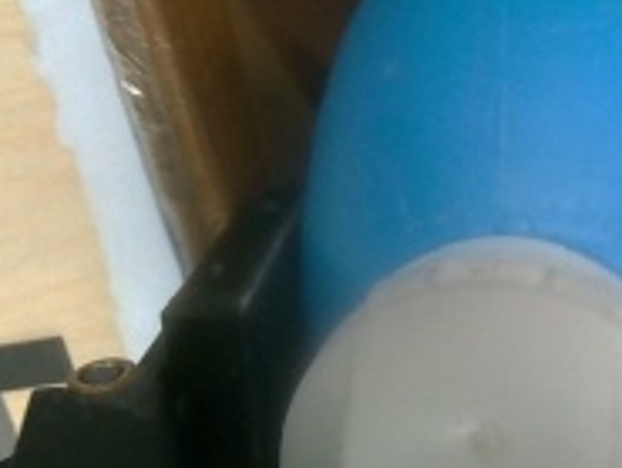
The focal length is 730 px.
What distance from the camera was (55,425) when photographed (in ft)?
0.224

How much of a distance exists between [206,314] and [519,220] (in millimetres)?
32

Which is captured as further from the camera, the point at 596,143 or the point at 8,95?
the point at 8,95

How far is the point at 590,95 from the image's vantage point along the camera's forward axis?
74 mm

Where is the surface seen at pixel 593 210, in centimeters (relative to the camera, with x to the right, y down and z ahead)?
(2.8, -0.2, 7.0)

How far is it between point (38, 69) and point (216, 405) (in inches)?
8.95

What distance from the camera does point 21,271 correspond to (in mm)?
320

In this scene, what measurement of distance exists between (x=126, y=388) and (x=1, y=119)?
0.840 feet

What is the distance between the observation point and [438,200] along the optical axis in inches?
2.93

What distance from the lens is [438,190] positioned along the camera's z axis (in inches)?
2.94

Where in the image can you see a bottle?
[532,250]

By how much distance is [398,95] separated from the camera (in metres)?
0.082

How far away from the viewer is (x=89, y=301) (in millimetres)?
316

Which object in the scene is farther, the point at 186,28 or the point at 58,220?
the point at 58,220

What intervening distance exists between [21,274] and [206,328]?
0.268 meters

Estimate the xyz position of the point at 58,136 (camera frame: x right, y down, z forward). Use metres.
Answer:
(-0.088, -0.035, 0.278)

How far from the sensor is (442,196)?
74 millimetres
